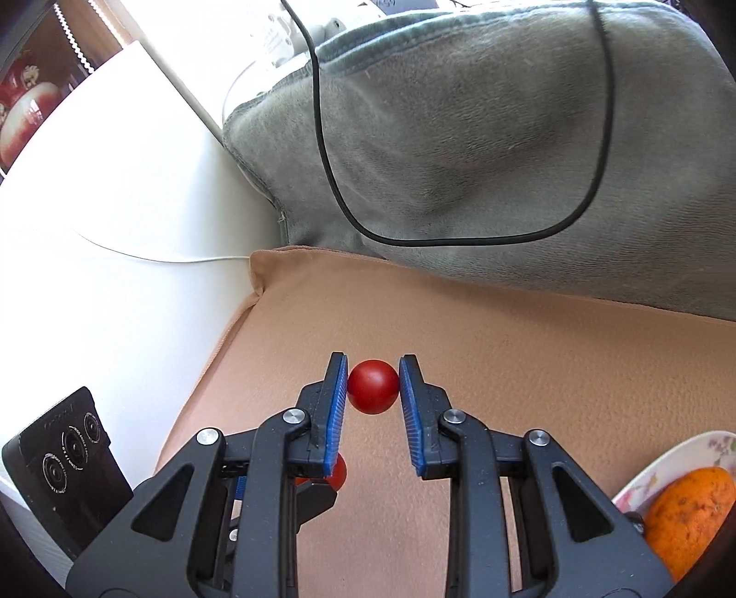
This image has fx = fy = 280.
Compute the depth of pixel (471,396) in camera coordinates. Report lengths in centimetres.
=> 17.3 cm
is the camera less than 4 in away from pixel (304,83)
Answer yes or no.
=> no
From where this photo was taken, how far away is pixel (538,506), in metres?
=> 0.043 m
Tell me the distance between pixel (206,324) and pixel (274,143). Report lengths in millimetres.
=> 232 mm
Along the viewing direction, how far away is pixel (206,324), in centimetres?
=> 31.5 cm
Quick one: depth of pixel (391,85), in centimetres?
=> 10.9 cm
